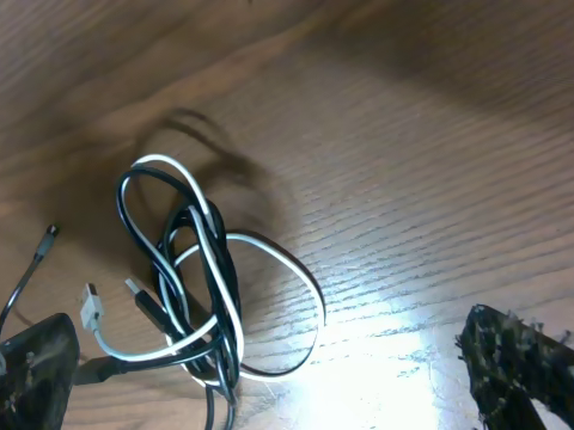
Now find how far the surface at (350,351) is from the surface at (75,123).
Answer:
22.6cm
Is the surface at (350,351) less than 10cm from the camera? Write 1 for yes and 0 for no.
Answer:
0
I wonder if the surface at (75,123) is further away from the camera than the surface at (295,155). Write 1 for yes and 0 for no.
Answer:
1
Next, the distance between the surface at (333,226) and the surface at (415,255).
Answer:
4.5cm
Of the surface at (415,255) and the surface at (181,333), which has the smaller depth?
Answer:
The surface at (415,255)
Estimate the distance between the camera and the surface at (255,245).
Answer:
22.9cm
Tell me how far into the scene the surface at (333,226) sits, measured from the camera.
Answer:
21.5cm
